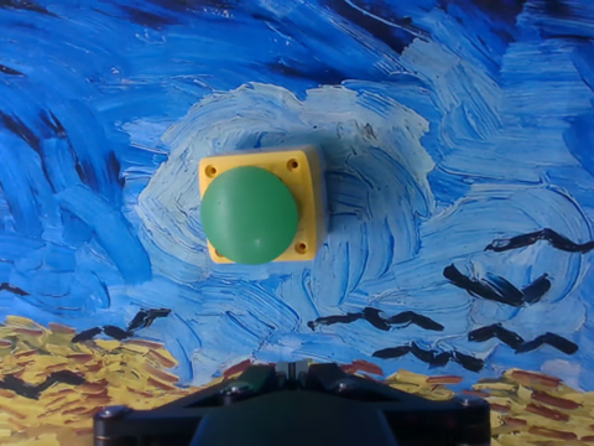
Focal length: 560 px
How far back from the lens is the button @ x=251, y=213, in millimeters? A rough figure will do. The button @ x=251, y=213 sits about 319 millimetres away.
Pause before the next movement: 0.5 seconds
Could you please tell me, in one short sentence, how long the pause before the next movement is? The pause before the next movement is 0.5 seconds.
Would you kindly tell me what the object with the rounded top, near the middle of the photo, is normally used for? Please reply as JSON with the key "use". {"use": "being pressed to start or signal something"}
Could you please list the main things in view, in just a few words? Green push button on a yellow box, painted backdrop, black gripper
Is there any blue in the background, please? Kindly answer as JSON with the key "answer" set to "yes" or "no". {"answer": "yes"}
